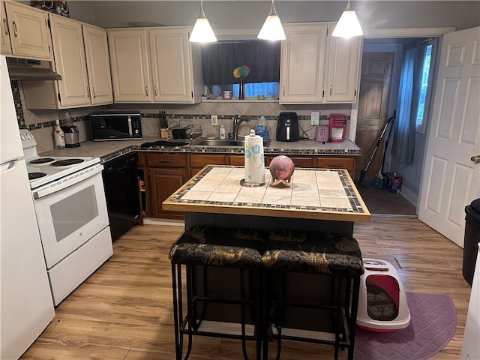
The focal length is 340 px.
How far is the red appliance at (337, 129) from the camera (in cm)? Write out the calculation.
Opposite edges: (338, 113), (337, 142)
Physical size ≈ 31.4 cm
Apparent size = √((338 − 337)² + (142 − 113)²) = 29 px
Depth = focal length × physical size / apparent size = 340 × 31.4 / 29 = 368.1 cm
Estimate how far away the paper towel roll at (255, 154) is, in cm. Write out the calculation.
Opposite edges: (253, 129), (254, 185)
Physical size ≈ 31.9 cm
Apparent size = √((254 − 253)² + (185 − 129)²) = 56 px
Depth = focal length × physical size / apparent size = 340 × 31.9 / 56 = 193.7 cm
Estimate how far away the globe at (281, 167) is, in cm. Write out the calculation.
Opposite edges: (281, 155), (281, 179)
Physical size ≈ 14.1 cm
Apparent size = 179 − 155 = 24 px
Depth = focal length × physical size / apparent size = 340 × 14.1 / 24 = 199.8 cm
